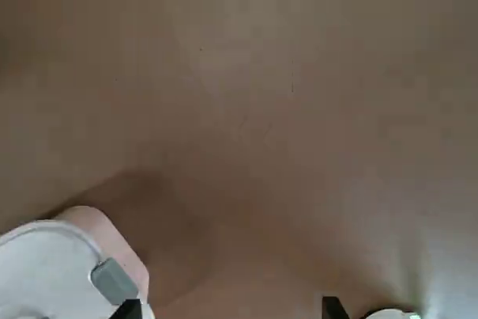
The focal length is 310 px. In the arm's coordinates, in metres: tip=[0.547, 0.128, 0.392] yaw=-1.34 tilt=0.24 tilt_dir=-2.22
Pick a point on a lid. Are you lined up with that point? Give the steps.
Lid: pixel (37, 272)
Where the gripper would land: (212, 158)
Gap right in the image ~ -0.221 m
Gap up in the image ~ -0.101 m
Image right, in the arm's axes = (cos(yaw), sin(yaw)) = (cos(-1.34), sin(-1.34)) = (0.229, -0.973)
Image up, in the arm's axes = (-sin(yaw), cos(yaw)) = (0.973, 0.229)
Move = gap right * image right + gap up * image up = -0.221 * (0.229, -0.973) + (-0.101) * (0.973, 0.229) = (-0.149, 0.192) m
Goal = tip + move = (0.547, 0.128) + (-0.149, 0.192) = (0.398, 0.320) m
Distance to move = sqrt((-0.149)**2 + 0.192**2) = 0.243 m
Lined up (within 0.02 m)? 0.243 >= 0.02, so no
